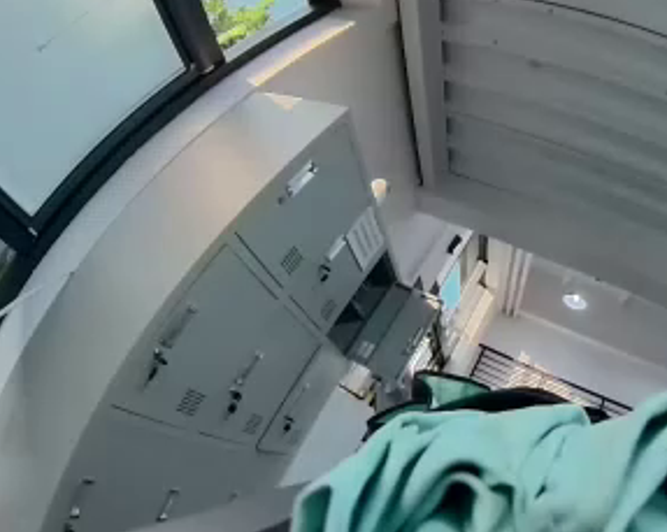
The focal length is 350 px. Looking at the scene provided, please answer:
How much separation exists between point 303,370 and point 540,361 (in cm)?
531.0

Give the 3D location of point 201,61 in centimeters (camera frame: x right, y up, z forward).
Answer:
(-52.6, 73.7, 129.0)

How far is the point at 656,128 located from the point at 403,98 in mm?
1355

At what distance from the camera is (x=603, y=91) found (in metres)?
1.242

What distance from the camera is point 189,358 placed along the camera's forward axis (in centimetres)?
87.2

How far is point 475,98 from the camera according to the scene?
72.19 inches

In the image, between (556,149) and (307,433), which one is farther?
(556,149)

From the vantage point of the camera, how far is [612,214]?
1659 mm

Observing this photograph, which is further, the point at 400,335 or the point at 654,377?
the point at 654,377

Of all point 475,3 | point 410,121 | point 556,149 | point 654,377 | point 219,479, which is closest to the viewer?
point 219,479

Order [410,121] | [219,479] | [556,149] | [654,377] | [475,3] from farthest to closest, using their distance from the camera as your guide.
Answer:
[654,377] > [410,121] > [556,149] > [475,3] > [219,479]

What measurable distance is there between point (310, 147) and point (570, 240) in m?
1.702

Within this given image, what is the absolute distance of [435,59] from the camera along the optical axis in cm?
173.3

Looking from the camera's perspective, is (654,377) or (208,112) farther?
(654,377)

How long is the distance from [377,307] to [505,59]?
55.40 inches

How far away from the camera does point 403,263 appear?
269.8cm

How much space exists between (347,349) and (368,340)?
10.2cm

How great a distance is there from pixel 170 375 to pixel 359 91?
140.7 cm

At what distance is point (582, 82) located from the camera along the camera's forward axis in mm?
1298

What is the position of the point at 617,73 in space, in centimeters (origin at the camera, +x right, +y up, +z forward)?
(115.9, 93.5, 112.7)

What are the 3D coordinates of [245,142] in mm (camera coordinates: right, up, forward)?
(-257, 341, 1031)

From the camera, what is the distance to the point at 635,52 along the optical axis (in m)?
1.002

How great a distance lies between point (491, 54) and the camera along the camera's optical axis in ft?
5.115
